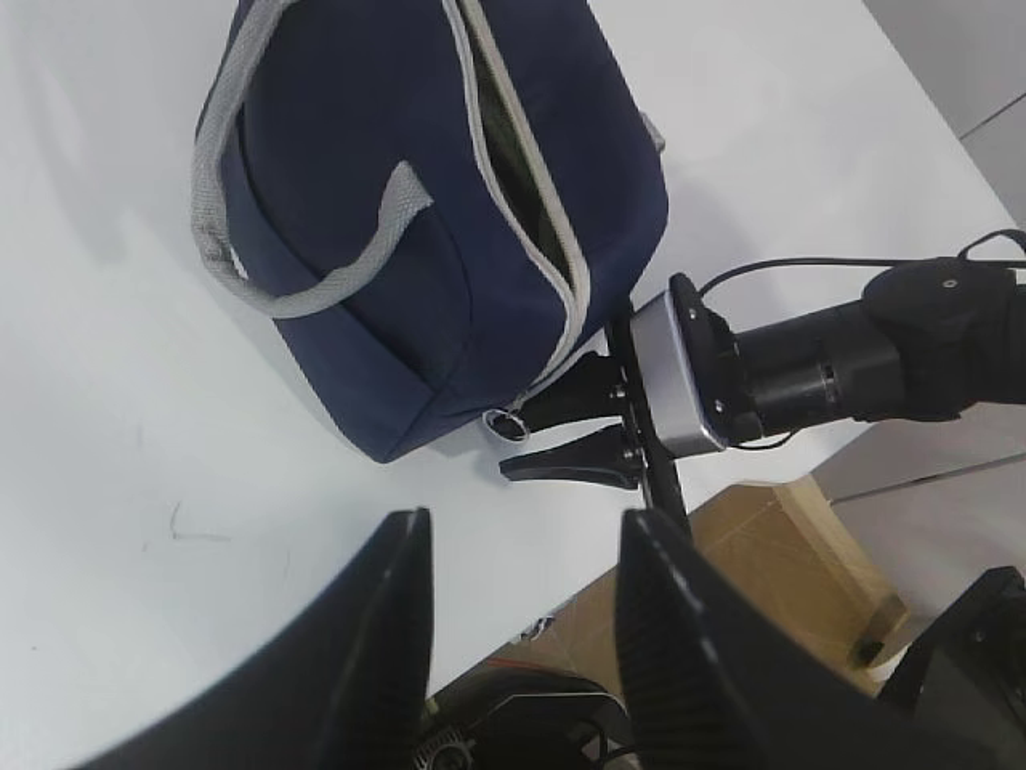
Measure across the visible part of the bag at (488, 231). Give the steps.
Physical size ≈ 21.7 cm
Edges: (194, 231), (662, 231)
Size in pixels = 662 − 194 = 468 px
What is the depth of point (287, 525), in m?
0.44
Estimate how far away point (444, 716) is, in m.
1.07
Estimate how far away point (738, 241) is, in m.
0.64
